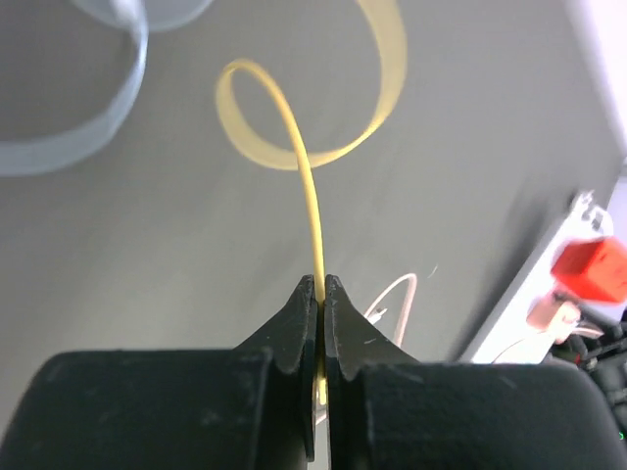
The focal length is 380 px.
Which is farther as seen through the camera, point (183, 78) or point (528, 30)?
point (528, 30)

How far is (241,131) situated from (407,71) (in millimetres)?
160

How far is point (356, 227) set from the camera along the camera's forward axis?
32.1 cm

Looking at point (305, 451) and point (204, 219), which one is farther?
point (204, 219)

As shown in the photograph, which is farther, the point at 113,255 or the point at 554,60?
the point at 554,60

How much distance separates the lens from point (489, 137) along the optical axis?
0.419 meters

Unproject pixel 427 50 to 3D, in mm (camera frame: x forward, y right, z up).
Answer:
(322, 92, 157)

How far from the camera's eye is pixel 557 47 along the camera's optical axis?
469 millimetres

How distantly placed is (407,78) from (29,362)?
1.045 feet

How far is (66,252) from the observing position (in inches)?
7.54

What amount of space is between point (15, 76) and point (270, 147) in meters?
0.133

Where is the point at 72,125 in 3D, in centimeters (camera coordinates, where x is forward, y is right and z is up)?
(18.0, -11.7, 5.2)

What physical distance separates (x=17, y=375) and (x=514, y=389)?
0.785 ft

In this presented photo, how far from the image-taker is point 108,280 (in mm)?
207

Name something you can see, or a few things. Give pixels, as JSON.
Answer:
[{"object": "thin yellow cable", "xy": [312, 206]}]

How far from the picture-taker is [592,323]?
489mm

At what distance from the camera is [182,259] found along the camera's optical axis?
0.760 feet

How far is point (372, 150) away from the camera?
0.311 metres
